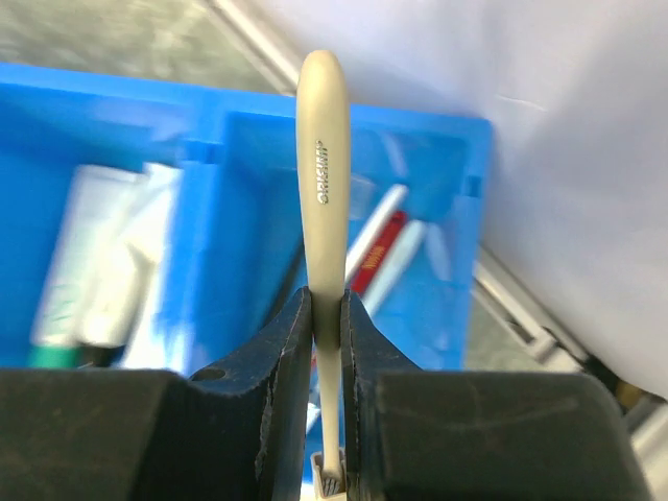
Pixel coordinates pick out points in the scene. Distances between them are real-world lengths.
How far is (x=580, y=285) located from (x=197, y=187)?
0.818ft

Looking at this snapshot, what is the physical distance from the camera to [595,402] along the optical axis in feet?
0.104

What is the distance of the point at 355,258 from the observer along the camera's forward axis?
31.3 centimetres

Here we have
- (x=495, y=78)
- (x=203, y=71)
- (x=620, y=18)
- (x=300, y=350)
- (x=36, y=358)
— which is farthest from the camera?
(x=203, y=71)

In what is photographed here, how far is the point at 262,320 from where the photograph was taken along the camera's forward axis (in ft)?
1.063

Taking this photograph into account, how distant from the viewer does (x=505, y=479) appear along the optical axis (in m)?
0.028

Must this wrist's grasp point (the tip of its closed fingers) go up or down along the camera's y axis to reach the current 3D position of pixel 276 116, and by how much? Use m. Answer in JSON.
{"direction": "up", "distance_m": 0.090}

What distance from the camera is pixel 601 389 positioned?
3.3cm

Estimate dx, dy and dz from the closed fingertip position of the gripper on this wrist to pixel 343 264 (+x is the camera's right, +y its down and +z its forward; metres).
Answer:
(0.006, -0.013, -0.019)

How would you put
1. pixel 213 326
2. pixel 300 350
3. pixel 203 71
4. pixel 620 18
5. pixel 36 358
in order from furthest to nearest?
pixel 203 71
pixel 36 358
pixel 213 326
pixel 620 18
pixel 300 350

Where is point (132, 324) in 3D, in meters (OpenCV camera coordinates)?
(-0.158, 0.057, 0.308)

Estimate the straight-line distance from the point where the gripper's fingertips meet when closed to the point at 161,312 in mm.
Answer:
113

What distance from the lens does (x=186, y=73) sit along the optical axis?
1.125ft

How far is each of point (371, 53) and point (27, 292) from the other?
291 millimetres

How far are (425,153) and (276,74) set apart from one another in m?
0.167

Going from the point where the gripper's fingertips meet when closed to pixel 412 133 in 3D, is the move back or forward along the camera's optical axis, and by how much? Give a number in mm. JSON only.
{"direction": "forward", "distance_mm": 73}

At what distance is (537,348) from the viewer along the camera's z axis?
1.095 ft

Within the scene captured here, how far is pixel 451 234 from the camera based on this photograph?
24.3 cm

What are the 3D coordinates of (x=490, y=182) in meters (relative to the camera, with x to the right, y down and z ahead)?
(0.095, -0.043, 0.263)

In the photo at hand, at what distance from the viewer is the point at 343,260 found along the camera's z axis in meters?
0.129

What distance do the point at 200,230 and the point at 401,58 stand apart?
15.0 centimetres

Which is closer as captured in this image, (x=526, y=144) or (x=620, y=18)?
(x=620, y=18)

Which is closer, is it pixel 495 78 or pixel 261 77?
pixel 495 78

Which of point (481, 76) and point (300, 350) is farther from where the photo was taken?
point (481, 76)

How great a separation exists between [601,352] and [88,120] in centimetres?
41.0

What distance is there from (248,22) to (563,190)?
0.944ft

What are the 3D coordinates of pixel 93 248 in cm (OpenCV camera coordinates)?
(-19.0, 0.0, 31.2)
